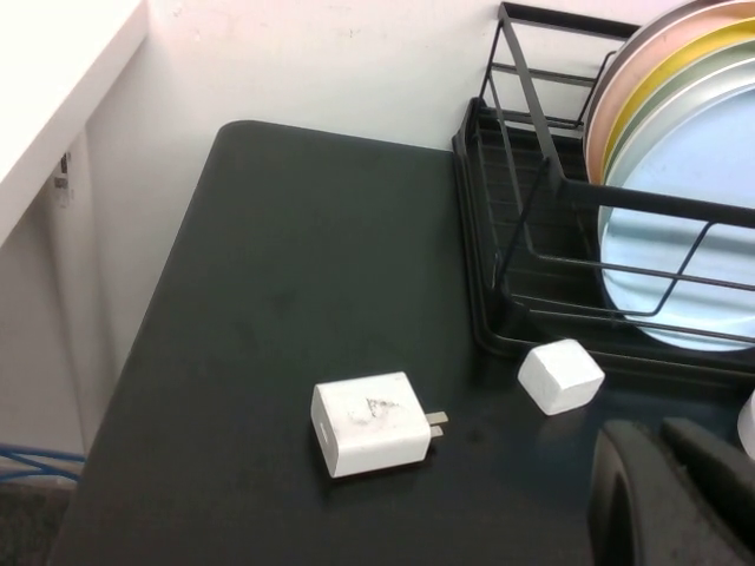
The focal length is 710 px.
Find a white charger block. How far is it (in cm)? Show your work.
Pixel: (562, 377)
Endpoints: (537, 347), (583, 404)
Span in pixels = √((583 − 537)² + (404 − 347)²) = 73 px
Real span ≈ 4.6 cm
Depth = focal length × real span ÷ span in pixels = 710 × 4.6 ÷ 73 = 44.7 cm
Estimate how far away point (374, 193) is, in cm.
61.7
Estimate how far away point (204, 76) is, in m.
0.709
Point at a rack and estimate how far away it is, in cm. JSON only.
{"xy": [527, 199], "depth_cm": 46.2}
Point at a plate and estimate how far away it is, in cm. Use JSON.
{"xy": [698, 159], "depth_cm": 44.5}
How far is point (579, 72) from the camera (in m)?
0.705
